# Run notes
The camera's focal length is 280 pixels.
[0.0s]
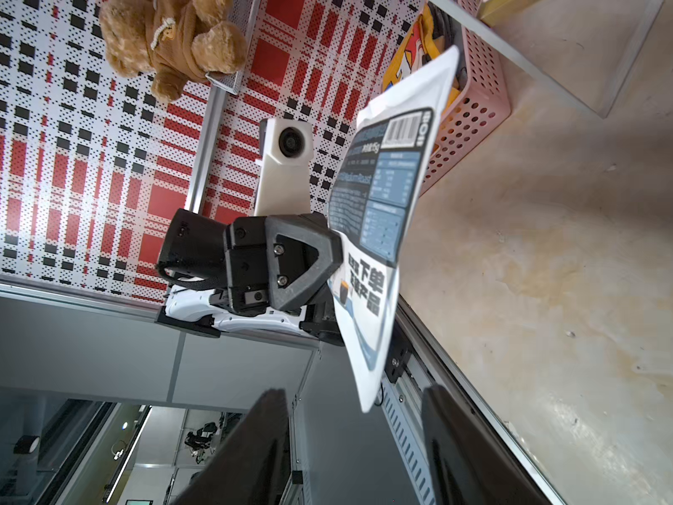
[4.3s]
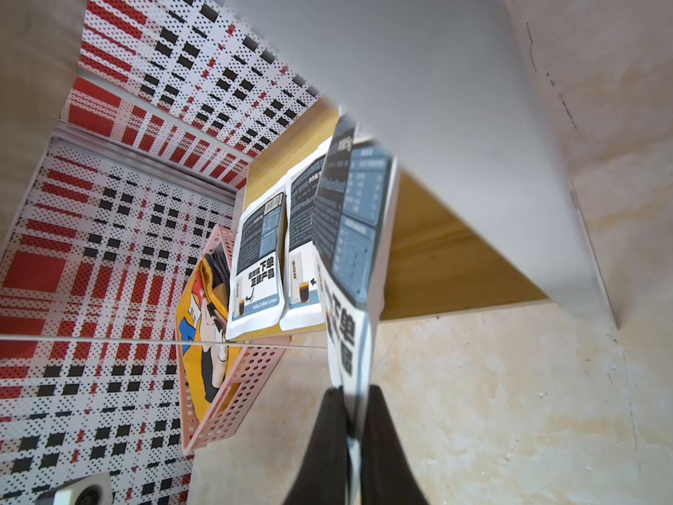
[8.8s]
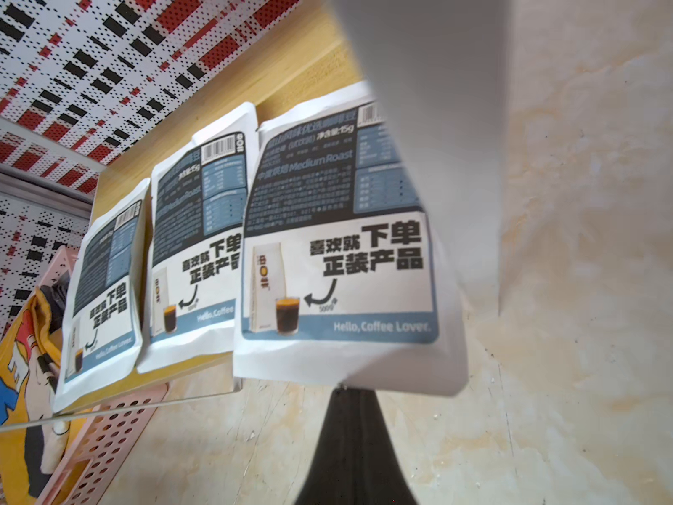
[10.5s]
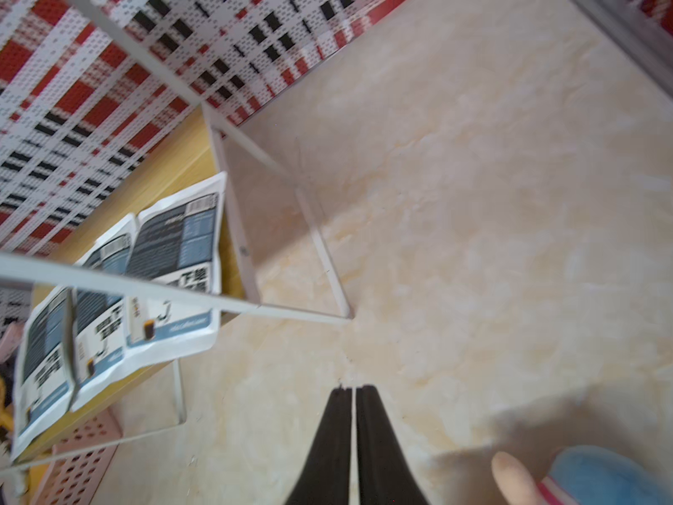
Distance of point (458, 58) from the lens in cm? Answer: about 34.5cm
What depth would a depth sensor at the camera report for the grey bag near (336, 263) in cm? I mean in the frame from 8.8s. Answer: about 11.3cm
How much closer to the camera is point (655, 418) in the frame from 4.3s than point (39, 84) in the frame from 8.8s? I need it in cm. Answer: 29.1cm
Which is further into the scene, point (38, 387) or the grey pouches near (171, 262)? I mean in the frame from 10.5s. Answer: point (38, 387)
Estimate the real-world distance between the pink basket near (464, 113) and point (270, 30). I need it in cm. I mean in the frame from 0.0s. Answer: about 49.1cm
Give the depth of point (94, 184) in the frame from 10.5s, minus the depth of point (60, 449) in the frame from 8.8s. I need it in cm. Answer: 24.4cm
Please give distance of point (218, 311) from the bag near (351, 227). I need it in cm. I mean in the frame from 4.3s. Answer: about 50.0cm
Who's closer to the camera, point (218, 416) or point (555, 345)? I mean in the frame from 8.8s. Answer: point (555, 345)
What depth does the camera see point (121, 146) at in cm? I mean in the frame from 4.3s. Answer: about 71.3cm
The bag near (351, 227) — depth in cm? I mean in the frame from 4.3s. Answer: about 8.5cm
